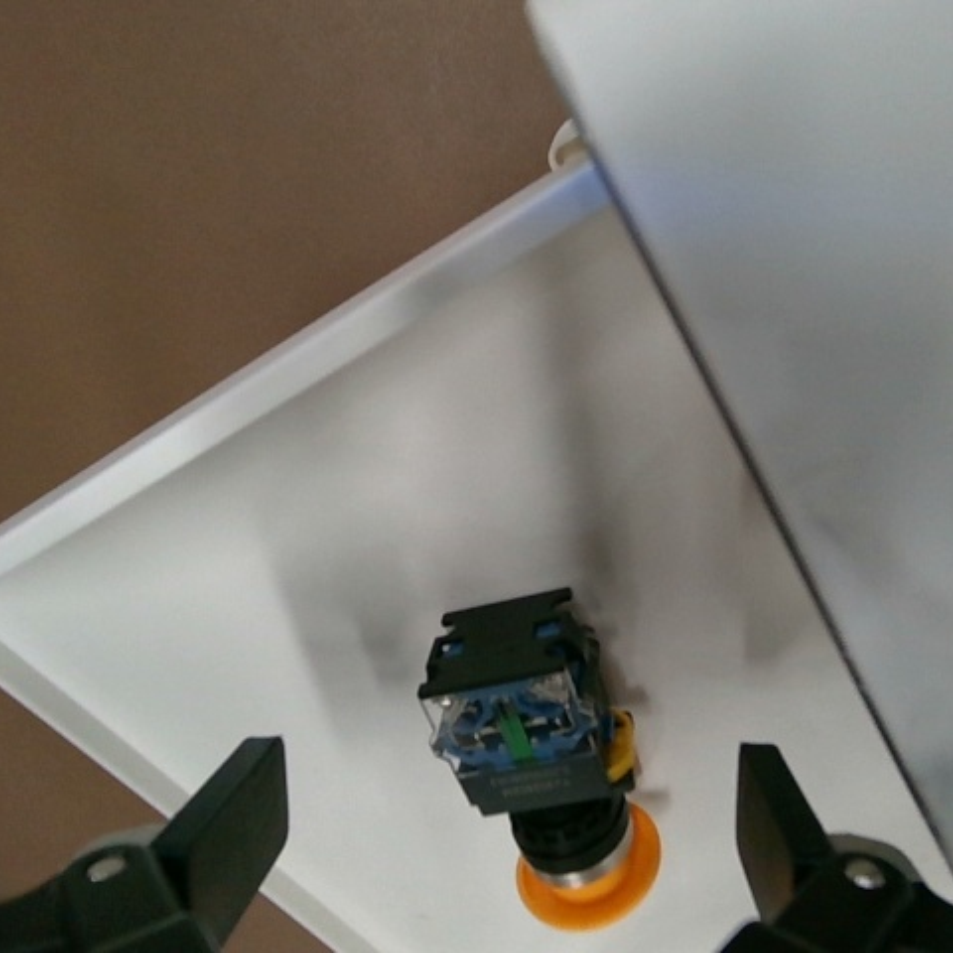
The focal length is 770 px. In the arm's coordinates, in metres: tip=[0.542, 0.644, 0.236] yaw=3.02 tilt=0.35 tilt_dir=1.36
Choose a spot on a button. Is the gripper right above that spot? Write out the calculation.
Button: at (525, 723)
Where the gripper would land: (519, 751)
Offset right in the image ≈ 0.001 m
Offset up in the image ≈ 0.007 m
Image right, in the arm's axes = (cos(yaw), sin(yaw)) = (cos(3.02), sin(3.02)) = (-0.993, 0.121)
Image up, in the arm's axes = (-sin(yaw), cos(yaw)) = (-0.121, -0.993)
Move = offset right * image right + offset up * image up = 0.001 * (-0.993, 0.121) + 0.007 * (-0.121, -0.993) = (-0.002, -0.007) m
New position = tip + move = (0.542, 0.644) + (-0.002, -0.007) = (0.540, 0.637) m
Distance to move = sqrt((-0.002)^2 + (-0.007)^2) = 0.007 m
Lined up (within 0.02 m)? 0.007 < 0.02, so yes
